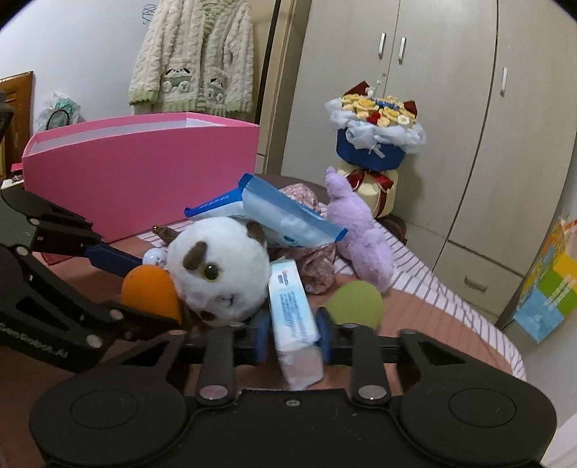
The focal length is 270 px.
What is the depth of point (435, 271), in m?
0.886
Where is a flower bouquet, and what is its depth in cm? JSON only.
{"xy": [375, 136], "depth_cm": 58.6}
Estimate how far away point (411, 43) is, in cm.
61.1
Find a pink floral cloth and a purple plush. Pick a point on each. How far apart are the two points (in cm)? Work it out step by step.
Pink floral cloth: pixel (307, 259), depth ≈ 20.0 cm
Purple plush: pixel (356, 230), depth ≈ 23.5 cm
Gap in the image plane ≈ 5.3 cm
Depth gap = 23.5 − 20.0 = 3.5 cm
Distance = √(gap in the image plane² + depth gap²) = √(5.3² + 3.5²) = 6.4 cm
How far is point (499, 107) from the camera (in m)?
0.549
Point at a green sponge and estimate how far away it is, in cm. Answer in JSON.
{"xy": [356, 303], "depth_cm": 15.4}
